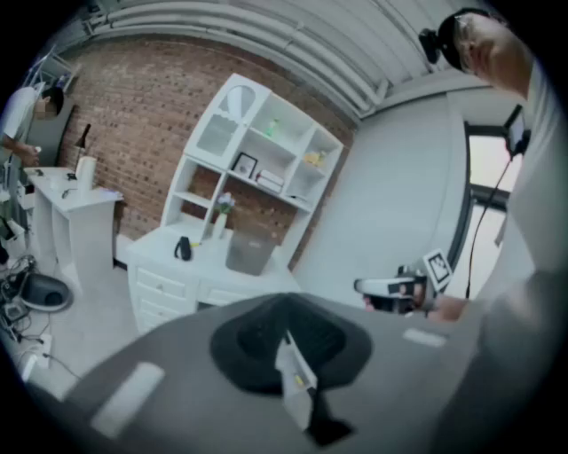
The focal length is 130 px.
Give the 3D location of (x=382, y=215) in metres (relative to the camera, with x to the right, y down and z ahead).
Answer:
(0.689, -0.088, 0.825)

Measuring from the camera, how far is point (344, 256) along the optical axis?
3.311 ft

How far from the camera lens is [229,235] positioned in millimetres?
1099

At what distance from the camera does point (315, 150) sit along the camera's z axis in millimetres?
1134

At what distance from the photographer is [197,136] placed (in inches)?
24.71

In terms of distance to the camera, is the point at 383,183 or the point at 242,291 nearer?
the point at 242,291

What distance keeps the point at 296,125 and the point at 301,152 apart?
302mm

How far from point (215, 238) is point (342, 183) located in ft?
4.327

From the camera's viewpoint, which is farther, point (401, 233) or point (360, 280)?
point (401, 233)

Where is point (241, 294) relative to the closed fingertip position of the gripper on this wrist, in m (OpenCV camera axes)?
(-0.239, 0.297, 0.532)

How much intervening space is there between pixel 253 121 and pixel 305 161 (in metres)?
0.461

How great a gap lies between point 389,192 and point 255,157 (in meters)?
1.074

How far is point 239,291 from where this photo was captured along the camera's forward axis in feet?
2.072

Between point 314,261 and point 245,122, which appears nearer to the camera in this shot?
point 245,122

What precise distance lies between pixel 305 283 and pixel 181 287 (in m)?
1.081

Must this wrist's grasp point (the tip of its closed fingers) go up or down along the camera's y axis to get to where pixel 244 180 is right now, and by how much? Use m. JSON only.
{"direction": "up", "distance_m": 0.375}

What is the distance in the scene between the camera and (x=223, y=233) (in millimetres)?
1077

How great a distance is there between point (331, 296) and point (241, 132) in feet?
4.404

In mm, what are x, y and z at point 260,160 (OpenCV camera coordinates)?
(-209, -567, 1026)

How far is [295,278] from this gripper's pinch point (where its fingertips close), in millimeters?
1443

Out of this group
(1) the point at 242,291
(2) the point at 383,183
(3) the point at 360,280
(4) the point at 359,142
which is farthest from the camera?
(4) the point at 359,142

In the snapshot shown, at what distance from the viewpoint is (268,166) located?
1058mm

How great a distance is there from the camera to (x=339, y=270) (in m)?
1.007

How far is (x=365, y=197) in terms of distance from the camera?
1.012 m

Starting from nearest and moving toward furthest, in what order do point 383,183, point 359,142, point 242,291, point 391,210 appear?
1. point 242,291
2. point 391,210
3. point 383,183
4. point 359,142

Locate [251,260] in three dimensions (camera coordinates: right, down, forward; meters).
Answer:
(-0.189, 0.178, 0.717)

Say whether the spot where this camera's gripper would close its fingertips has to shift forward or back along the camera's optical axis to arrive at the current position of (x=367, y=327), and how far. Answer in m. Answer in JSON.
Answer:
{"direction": "back", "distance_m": 0.063}
